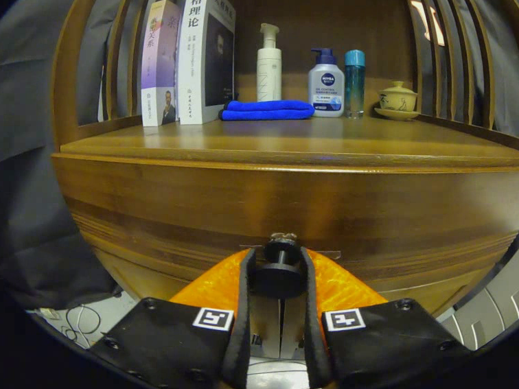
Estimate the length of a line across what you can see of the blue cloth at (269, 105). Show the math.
True size: about 13.0 cm
Opposite edges: (226, 105), (312, 106)
Apparent size = sqrt((312 - 226)^2 + (106 - 105)^2) = 86 px
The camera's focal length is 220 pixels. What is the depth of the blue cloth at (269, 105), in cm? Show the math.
Distance = focal length * true size / apparent size = 220 * 13.0 / 86 = 33.3 cm
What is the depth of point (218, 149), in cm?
15.0
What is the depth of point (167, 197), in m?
0.153
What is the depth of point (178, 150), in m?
0.153
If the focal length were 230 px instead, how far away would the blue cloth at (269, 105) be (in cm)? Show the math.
Distance = focal length * true size / apparent size = 230 * 13.0 / 86 = 34.8 cm
